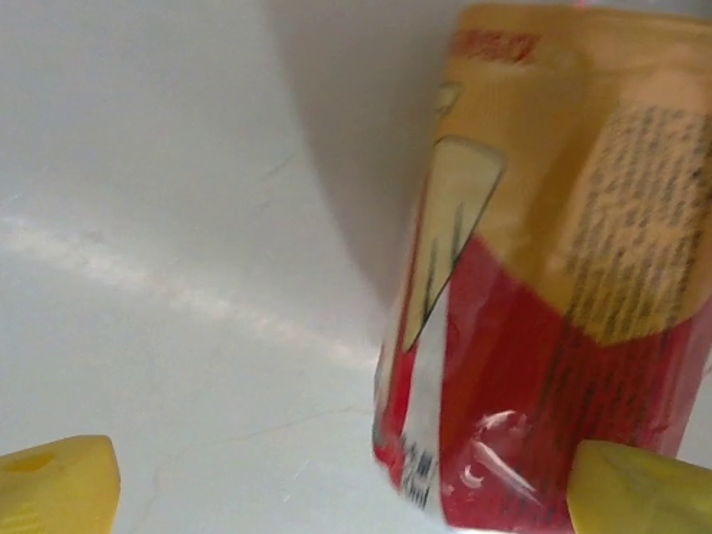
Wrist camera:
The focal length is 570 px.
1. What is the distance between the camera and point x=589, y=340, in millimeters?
About 88 millimeters
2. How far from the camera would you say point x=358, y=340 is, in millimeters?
About 153 millimeters
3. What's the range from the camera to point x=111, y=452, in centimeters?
About 9.2 centimeters
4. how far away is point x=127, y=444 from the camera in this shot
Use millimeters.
About 161 millimeters
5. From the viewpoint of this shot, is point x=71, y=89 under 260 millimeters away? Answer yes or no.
Yes
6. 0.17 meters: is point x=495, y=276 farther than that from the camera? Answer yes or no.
No
